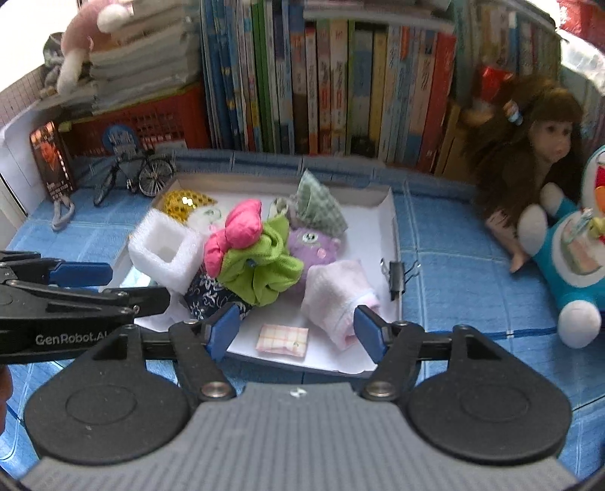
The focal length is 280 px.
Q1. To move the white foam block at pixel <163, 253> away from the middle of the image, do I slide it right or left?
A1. Left.

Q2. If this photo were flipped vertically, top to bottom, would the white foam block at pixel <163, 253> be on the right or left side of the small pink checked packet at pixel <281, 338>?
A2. Left.

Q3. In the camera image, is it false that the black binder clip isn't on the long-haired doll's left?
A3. Yes.

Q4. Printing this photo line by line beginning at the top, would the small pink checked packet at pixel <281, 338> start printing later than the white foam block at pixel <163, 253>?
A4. Yes.

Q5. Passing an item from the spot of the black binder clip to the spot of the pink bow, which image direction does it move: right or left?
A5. Left.

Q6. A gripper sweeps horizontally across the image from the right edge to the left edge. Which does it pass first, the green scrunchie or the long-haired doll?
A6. The long-haired doll.

